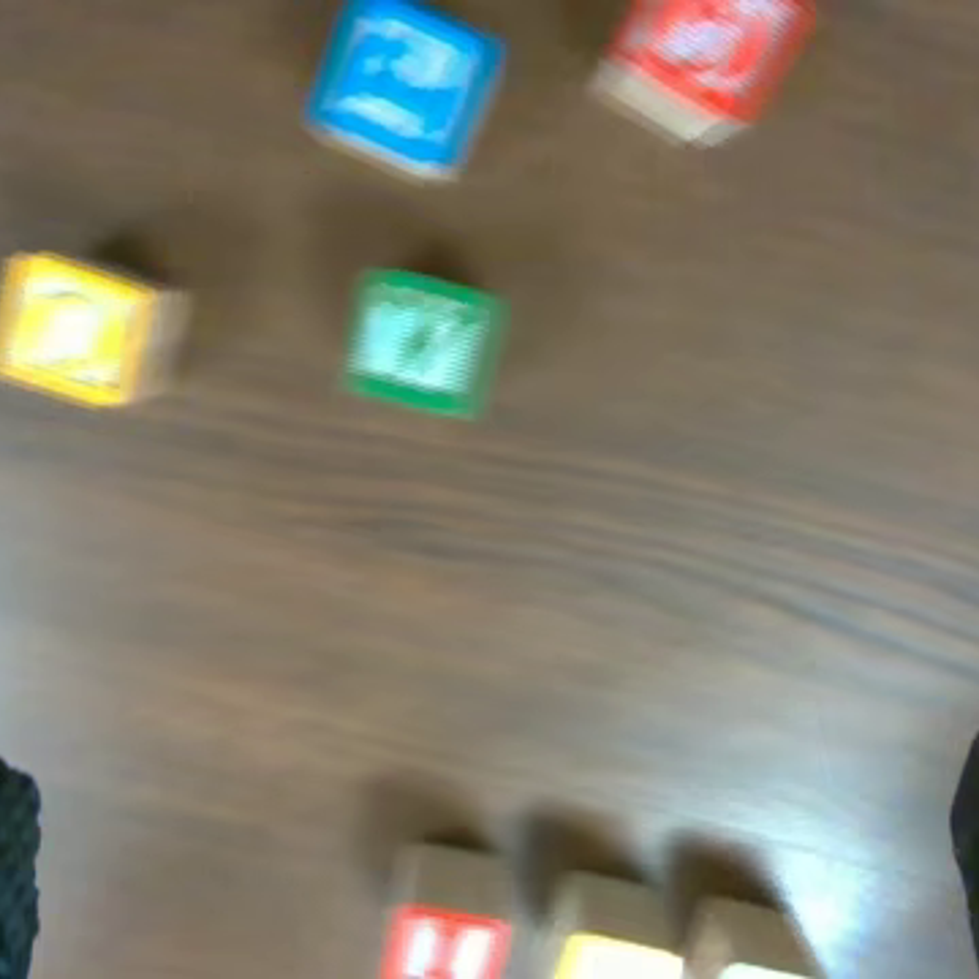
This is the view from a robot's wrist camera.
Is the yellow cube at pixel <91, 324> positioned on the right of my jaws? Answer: No.
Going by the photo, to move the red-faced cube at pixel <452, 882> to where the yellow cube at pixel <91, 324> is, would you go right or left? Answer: left
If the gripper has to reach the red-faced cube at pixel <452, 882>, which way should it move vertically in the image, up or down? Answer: down
